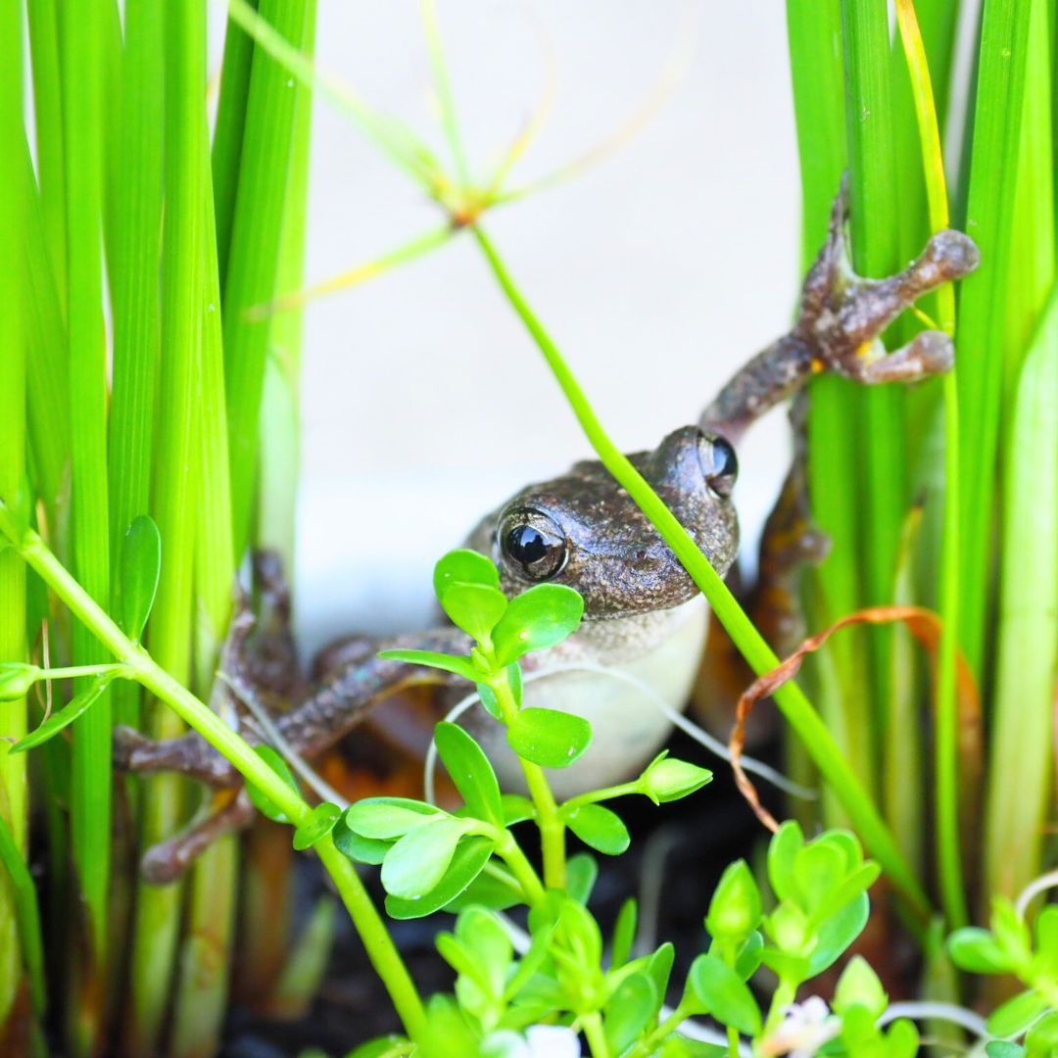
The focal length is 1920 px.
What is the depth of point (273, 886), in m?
0.151
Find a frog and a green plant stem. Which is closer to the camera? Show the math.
Frog: at (579, 556), depth ≈ 14.3 cm
Green plant stem: at (727, 611), depth ≈ 12.0 cm
Depths: 12.0 < 14.3
Closer to the camera: green plant stem
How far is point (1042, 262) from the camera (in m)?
0.130
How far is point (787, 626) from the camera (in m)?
0.156
